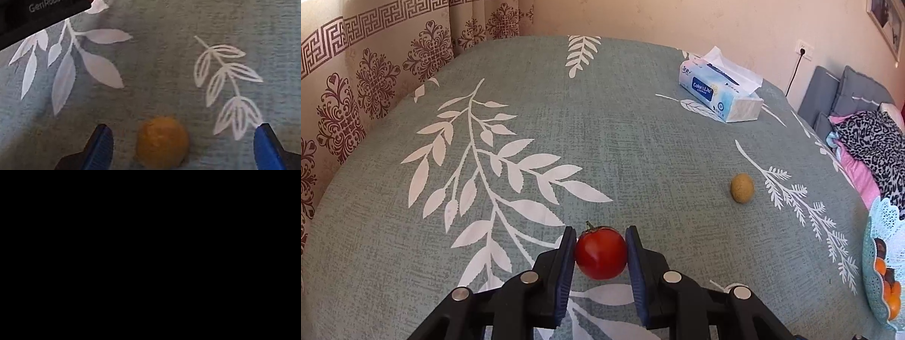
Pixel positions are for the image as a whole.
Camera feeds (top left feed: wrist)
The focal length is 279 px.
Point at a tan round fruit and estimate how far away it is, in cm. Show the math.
Location: (163, 143)
Endpoints: (135, 143), (189, 143)
Apparent span = 189 - 135 = 54 px
True span: about 2.6 cm
Depth = focal length * true span / apparent span = 279 * 2.6 / 54 = 13.4 cm
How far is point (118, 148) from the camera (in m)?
0.149
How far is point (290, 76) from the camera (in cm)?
15.0
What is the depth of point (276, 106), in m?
0.142
